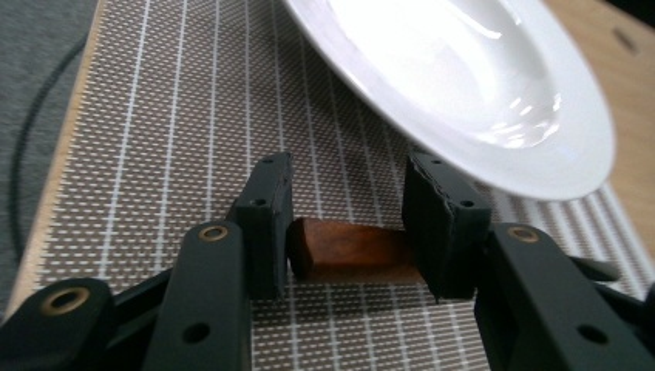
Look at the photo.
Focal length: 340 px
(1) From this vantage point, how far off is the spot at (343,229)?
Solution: That's 3.6 in.
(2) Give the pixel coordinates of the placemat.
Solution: (153,139)
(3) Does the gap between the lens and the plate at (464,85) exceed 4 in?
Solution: yes
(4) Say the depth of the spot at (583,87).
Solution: Estimated at 7.8 in.
